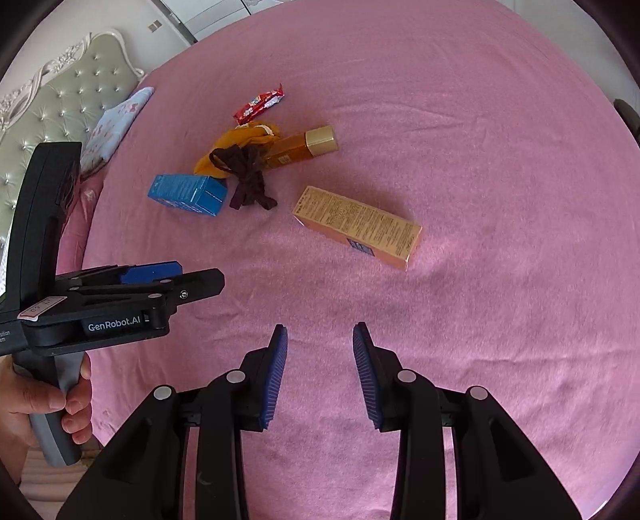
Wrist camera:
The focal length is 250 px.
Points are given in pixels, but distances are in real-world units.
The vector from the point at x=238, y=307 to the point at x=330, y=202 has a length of 0.159m.
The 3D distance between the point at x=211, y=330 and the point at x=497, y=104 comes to 0.521m.
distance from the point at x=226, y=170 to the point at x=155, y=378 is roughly 0.334m
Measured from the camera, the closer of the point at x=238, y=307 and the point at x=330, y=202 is the point at x=330, y=202.
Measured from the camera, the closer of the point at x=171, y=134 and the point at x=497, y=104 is the point at x=497, y=104.
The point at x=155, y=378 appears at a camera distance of 0.296m.
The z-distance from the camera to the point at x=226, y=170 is 0.274m.
